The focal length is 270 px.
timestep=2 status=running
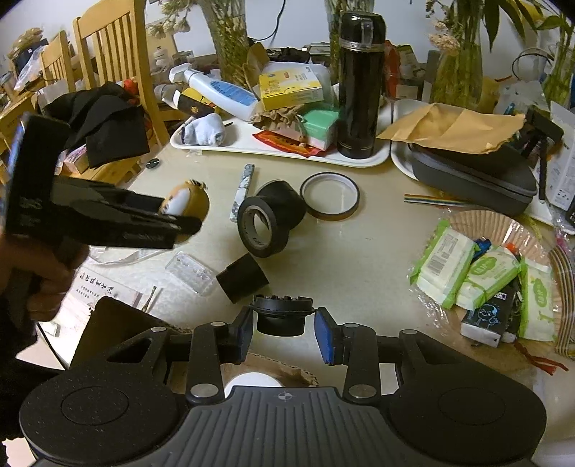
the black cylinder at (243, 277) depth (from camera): 28.0 cm
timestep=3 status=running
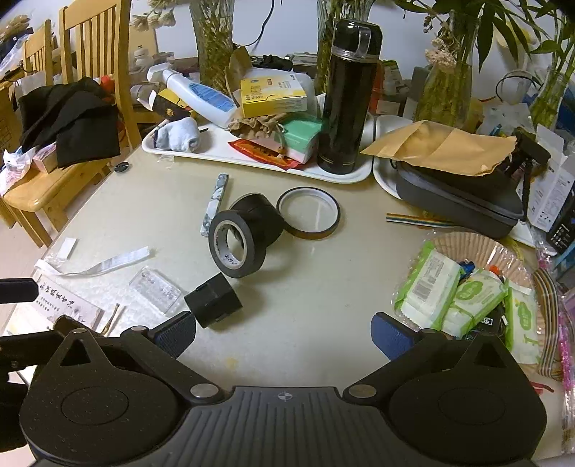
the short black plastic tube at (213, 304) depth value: 24.3 cm
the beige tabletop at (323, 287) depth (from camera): 29.7 cm
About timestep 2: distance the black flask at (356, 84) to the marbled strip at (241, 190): 23.0 cm
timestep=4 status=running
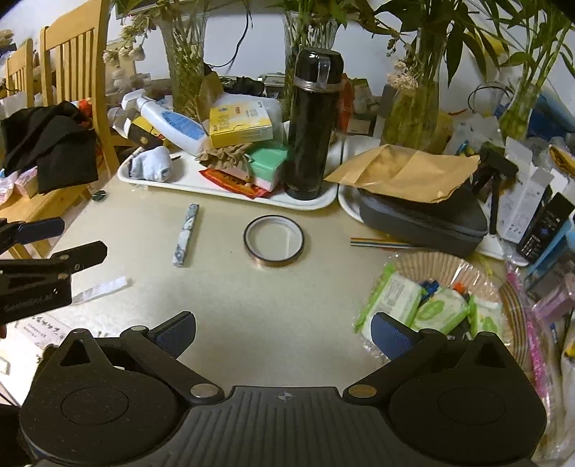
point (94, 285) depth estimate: 31.1 cm
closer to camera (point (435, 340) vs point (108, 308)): point (435, 340)
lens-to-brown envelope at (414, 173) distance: 31.5 cm
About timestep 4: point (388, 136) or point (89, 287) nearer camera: point (89, 287)
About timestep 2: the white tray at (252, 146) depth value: 46.0 cm
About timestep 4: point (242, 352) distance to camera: 28.1 cm
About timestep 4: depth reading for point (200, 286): 32.8 cm
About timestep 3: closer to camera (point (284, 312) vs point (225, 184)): point (284, 312)
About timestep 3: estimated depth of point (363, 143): 45.5 cm
